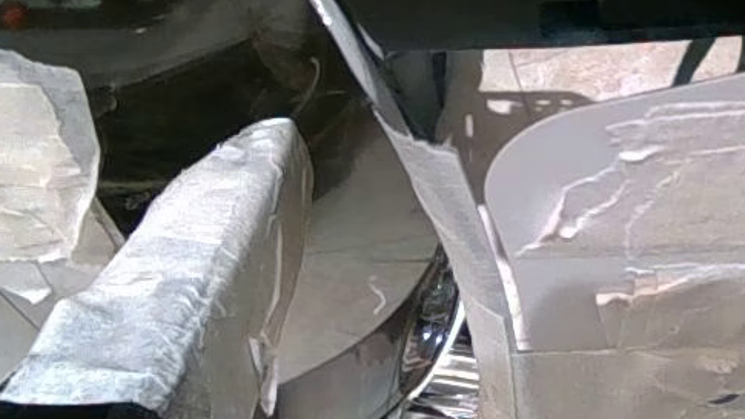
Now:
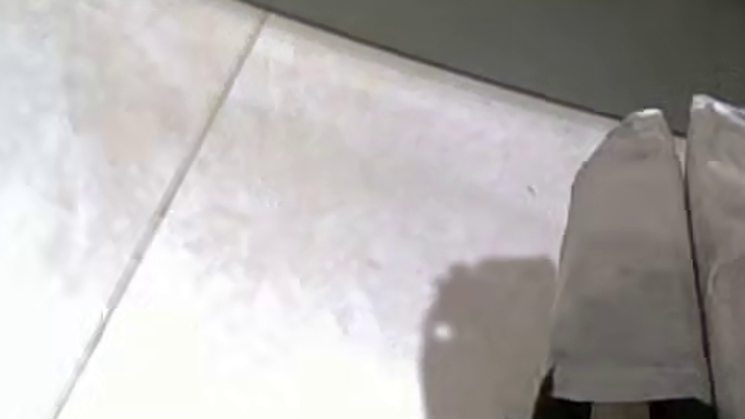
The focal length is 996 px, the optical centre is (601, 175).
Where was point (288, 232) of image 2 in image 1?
out of view
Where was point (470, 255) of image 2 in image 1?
out of view
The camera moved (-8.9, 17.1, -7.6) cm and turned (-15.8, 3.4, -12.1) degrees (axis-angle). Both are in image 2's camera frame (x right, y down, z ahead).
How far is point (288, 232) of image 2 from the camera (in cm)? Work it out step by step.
Match in image 1: out of view, so can't triangulate
Depth by eye ≈ 68.2 cm
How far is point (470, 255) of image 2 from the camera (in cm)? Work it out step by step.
Match in image 1: out of view, so can't triangulate
Depth by eye ≈ 69.8 cm
